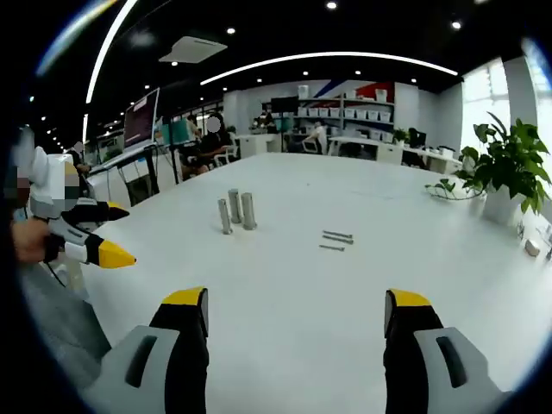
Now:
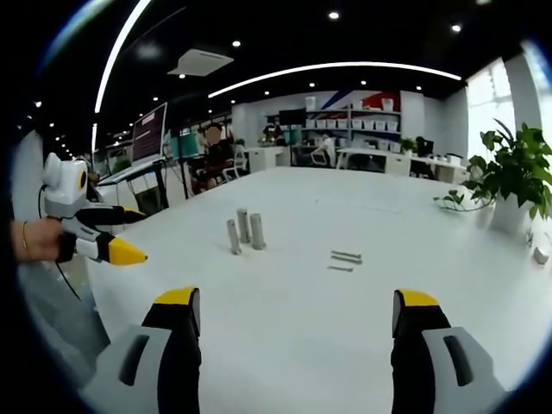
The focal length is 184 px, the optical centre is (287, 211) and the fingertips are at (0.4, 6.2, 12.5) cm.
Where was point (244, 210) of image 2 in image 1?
[235, 190]
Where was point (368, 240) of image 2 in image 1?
[360, 223]
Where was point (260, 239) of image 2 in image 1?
[251, 219]
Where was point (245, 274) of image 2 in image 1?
[236, 254]
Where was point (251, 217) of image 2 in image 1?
[242, 197]
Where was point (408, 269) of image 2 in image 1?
[399, 252]
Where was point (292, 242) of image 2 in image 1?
[284, 223]
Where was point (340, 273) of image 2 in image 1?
[331, 252]
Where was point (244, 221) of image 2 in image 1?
[235, 201]
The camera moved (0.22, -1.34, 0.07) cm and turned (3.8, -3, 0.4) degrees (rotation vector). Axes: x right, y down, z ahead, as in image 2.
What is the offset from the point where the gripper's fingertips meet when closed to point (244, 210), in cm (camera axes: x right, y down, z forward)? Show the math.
Match in image 1: (235, 190)
Lens distortion: small
Corrected for the turn = (235, 190) rotated by (-3.8, 3, -0.4) degrees = (245, 203)
Disparity in y = 203 − 210 = -7 px, too small to triangulate
Estimated depth ≈ 34.0 cm
Right of the camera = (x − centre x) × depth ÷ focal length = (244 − 287) × 34.0 ÷ 184 = -7.9 cm
Down from the camera = (y − centre y) × depth ÷ focal length = (210 − 211) × 34.0 ÷ 184 = -0.2 cm
From the fingertips = (right, down, depth) − fingertips = (-7.9, -0.2, 34.0) − (0.4, 6.2, 12.5) = (-8.3, -6.4, 21.5) cm
If I closed now, would that point be between the fingertips? no
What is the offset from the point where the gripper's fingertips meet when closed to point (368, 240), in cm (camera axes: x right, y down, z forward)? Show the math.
Match in image 1: (360, 223)
Lens distortion: small
Corrected for the turn = (360, 223) rotated by (-3.8, 3, -0.4) degrees = (372, 235)
Disparity in y = 235 − 240 = -5 px, too small to triangulate
Estimated depth ≈ 33.4 cm
Right of the camera ≈ 16.1 cm
Down from the camera ≈ 5.8 cm
From the fingertips = (right, down, depth) − fingertips = (16.1, 5.8, 33.4) − (0.4, 6.2, 12.5) = (15.7, -0.4, 20.9) cm
If I closed now, would that point be between the fingertips? no
